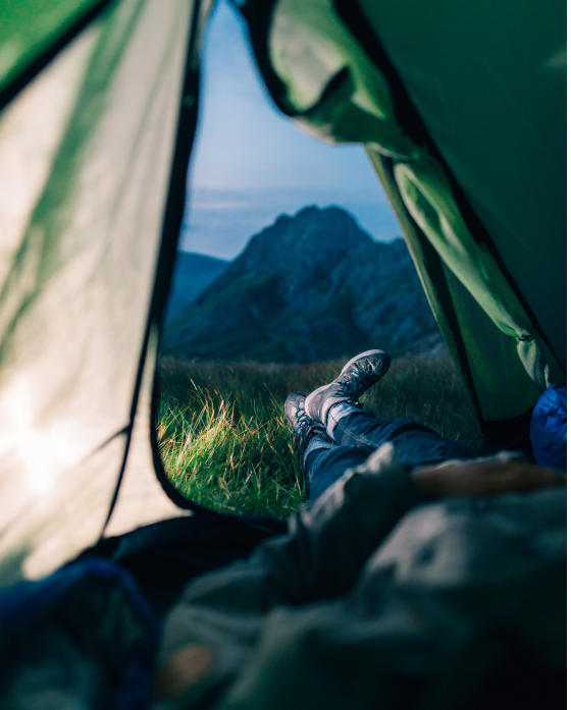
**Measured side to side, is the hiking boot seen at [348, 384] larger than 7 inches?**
No.

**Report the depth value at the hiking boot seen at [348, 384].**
It's roughly 1.152 meters from the lens.

